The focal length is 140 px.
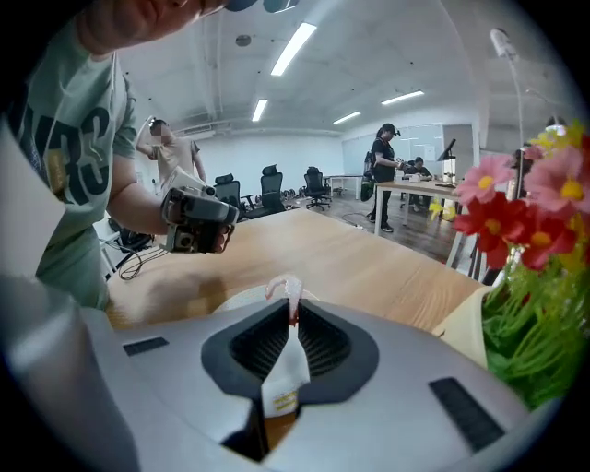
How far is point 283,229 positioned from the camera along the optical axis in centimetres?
44.2

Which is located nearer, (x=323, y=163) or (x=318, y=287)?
(x=318, y=287)

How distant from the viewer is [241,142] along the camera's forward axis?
169.59 inches

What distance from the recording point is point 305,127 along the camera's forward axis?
4.635 meters

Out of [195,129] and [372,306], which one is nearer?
[372,306]

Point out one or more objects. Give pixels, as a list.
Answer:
- shrimp (294,289)

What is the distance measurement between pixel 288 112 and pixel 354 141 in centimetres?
294.1

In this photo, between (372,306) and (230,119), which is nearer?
(372,306)

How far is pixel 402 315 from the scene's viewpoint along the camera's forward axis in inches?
5.14

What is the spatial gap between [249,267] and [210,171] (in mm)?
5412

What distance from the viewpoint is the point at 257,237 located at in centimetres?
40.4

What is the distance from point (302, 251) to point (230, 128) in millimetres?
5286

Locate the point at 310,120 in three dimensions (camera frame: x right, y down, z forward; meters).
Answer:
(0.589, -4.425, 4.577)

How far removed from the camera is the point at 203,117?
3.117 metres

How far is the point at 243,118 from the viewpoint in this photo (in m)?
3.614

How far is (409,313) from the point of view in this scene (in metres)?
0.128

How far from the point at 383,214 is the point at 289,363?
2471mm

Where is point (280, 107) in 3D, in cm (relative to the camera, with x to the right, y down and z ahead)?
(-50.9, -444.7, 392.9)
